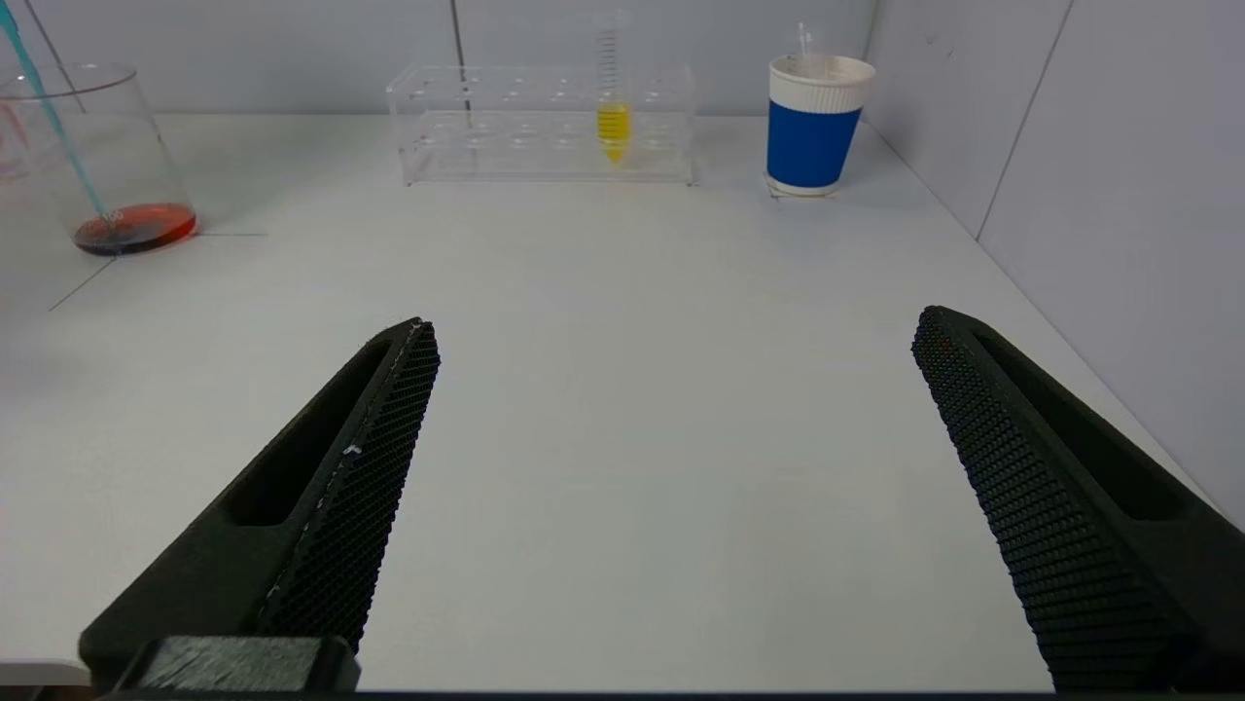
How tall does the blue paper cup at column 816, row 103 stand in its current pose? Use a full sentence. The blue paper cup at column 816, row 103 stands 90 millimeters high.
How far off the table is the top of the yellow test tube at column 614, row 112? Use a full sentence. The top of the yellow test tube at column 614, row 112 is 74 millimeters above the table.
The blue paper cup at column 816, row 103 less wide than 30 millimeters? no
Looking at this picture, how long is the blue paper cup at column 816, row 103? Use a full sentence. The longest measurement of the blue paper cup at column 816, row 103 is around 110 millimeters.
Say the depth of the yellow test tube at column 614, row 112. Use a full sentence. Measured from the camera, the yellow test tube at column 614, row 112 is 493 millimeters away.
